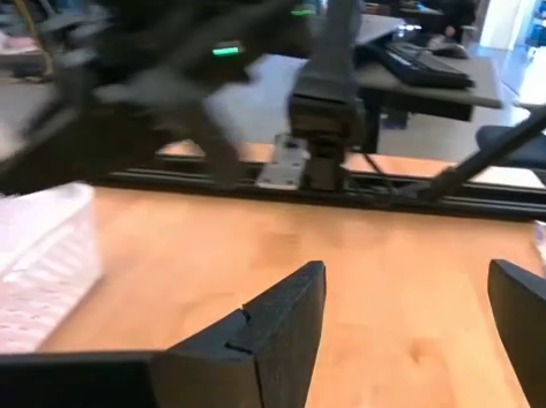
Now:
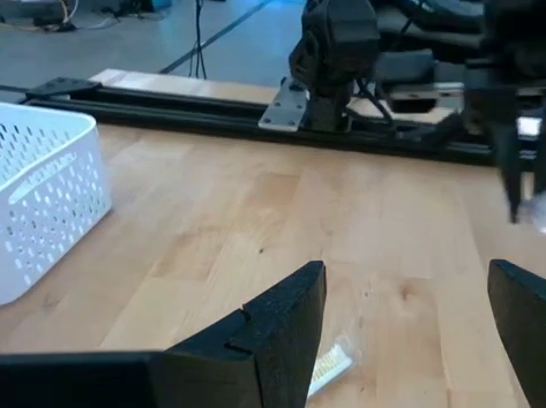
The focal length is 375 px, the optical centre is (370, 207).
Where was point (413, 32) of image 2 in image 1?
[402, 89]
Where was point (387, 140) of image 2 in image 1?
[384, 196]
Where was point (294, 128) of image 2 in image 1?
[293, 186]
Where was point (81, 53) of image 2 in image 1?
hidden
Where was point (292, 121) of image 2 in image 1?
[290, 180]
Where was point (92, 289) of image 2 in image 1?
hidden
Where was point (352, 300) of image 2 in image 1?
[364, 365]
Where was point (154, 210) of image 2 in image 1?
[156, 277]
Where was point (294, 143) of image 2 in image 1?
[295, 201]
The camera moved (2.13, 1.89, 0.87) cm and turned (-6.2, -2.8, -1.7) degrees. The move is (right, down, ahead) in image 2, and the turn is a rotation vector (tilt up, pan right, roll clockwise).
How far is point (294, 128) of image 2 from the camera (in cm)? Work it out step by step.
Match in image 1: (293, 186)
Lens distortion: small
With the camera's turn undone = (293, 186) rotated by (6.2, 2.8, 1.7) degrees = (312, 143)
Parallax in x = 312 - 294 = 18 px
Pixels from centre = 312 - 370 = -58 px
Depth = (focal length * move right - pixels from centre * move ahead) / parallax = (375 * 2.13 - (-58) * 0.87) / 18 = (798.75 - (-50.46)) / 18 = 849.21 / 18 = 47.2 cm
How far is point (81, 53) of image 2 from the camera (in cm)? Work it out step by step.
Match in image 1: hidden, so can't triangulate
Estimated depth ~ 284.9 cm
